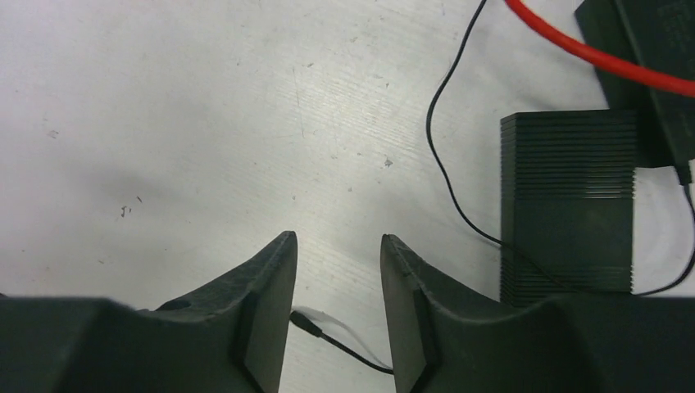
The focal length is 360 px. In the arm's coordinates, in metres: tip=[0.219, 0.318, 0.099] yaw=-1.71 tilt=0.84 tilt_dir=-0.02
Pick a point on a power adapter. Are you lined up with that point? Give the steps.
Power adapter: pixel (640, 30)
Where the gripper would land if lowered straight down: (358, 216)
Error right in the image ≈ 0.151 m
Error up in the image ≈ 0.103 m
Image right, in the arm's axes = (cos(yaw), sin(yaw)) = (cos(-1.71), sin(-1.71)) = (-0.139, -0.990)
Image up, in the arm's axes = (-sin(yaw), cos(yaw)) = (0.990, -0.139)
Move = error right × image right + error up × image up = 0.151 × (-0.139, -0.990) + 0.103 × (0.990, -0.139) = (0.081, -0.164) m
Goal = tip + move = (0.219, 0.318) + (0.081, -0.164) = (0.300, 0.154) m
Distance to move = √(0.081² + (-0.164)²) = 0.183 m
Lined up (within 0.02 m)? 0.183 ≥ 0.02, so no
